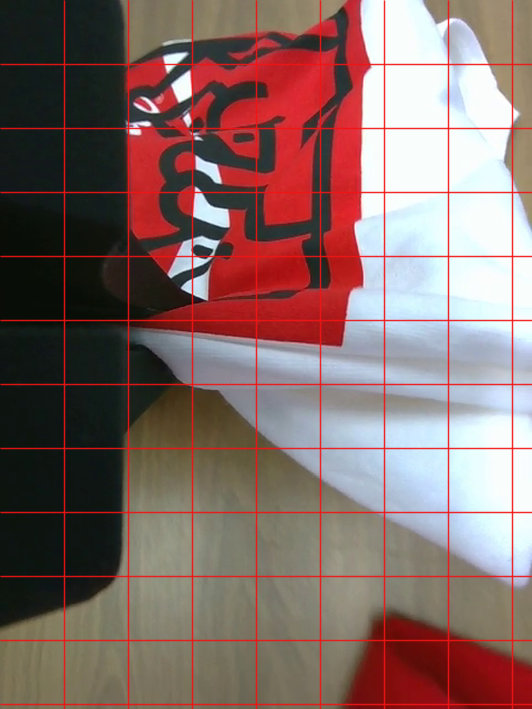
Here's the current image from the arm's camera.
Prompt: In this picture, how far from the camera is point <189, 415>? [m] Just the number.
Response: 0.220

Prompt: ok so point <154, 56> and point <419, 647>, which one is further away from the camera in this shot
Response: point <154, 56>

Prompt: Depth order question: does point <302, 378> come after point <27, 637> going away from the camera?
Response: No

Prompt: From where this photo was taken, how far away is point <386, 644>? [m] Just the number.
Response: 0.171

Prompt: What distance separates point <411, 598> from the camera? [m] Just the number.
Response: 0.181

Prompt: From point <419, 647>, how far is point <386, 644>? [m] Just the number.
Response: 0.013

